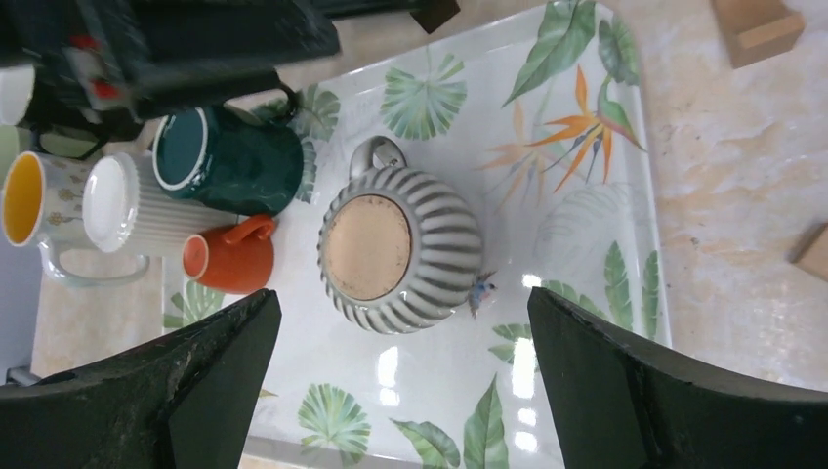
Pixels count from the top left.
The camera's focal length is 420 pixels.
To place the orange cup at x=234, y=259 at the striped mug at x=400, y=249, the robot would have to move it horizontally to the right in the image.
The striped mug at x=400, y=249 is the target; the vertical direction the dark green mug at x=229, y=161 needs to travel in the image is down.
To come in line with the gripper, the dark green mug at x=229, y=161 has to travel across the image to the right.
